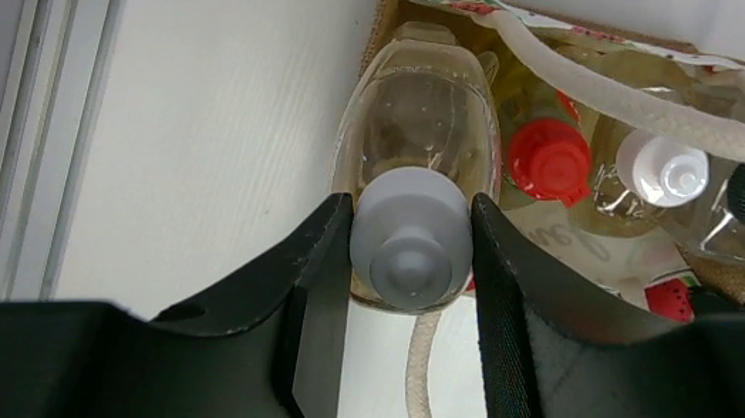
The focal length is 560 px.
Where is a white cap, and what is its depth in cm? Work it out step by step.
Location: (413, 246)
Endpoints: (411, 167), (411, 310)
Apparent size = 310 - 167 = 143 px
Actual size ~ 3.5 cm
Depth = focal length * actual size / apparent size = 560 * 3.5 / 143 = 13.7 cm
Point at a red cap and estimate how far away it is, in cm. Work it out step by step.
Location: (548, 154)
Endpoints: (544, 200), (552, 119)
Apparent size = sqrt((552 - 544)**2 + (200 - 119)**2) = 81 px
Actual size ~ 2.9 cm
Depth = focal length * actual size / apparent size = 560 * 2.9 / 81 = 20.0 cm
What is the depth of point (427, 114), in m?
0.17
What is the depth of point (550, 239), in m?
0.33
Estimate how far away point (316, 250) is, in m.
0.10
